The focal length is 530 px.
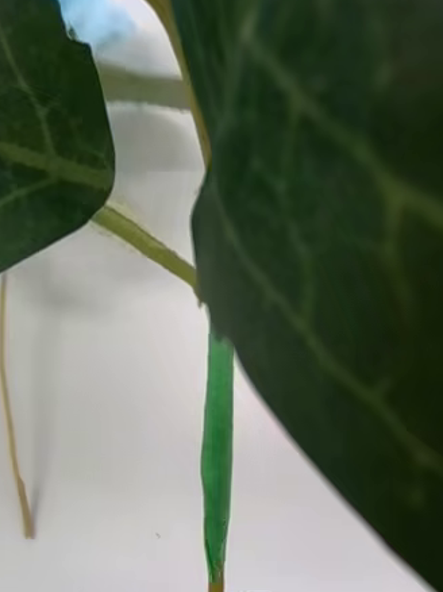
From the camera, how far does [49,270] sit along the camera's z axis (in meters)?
0.305

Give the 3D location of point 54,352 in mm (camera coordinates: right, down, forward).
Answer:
(-96, 32, 302)

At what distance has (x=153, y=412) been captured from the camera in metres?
0.293

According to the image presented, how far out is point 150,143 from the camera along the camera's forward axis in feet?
0.988

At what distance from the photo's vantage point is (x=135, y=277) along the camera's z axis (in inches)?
11.75

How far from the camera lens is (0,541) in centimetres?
30.1

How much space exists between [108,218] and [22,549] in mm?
202

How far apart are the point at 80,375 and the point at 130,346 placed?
34 millimetres

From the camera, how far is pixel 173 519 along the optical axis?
0.946ft

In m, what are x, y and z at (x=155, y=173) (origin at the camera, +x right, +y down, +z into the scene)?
(-0.036, -0.067, 0.300)

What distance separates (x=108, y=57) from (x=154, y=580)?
29.7 centimetres

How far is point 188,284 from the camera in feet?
0.966

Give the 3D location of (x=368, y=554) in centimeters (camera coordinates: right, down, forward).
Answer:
(7.9, 13.9, 27.4)

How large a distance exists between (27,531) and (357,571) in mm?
190

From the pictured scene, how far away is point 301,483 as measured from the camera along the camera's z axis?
0.921 ft

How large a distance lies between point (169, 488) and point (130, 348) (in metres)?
0.082

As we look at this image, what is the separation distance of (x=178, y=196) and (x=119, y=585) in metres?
0.225

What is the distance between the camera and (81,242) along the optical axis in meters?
0.303
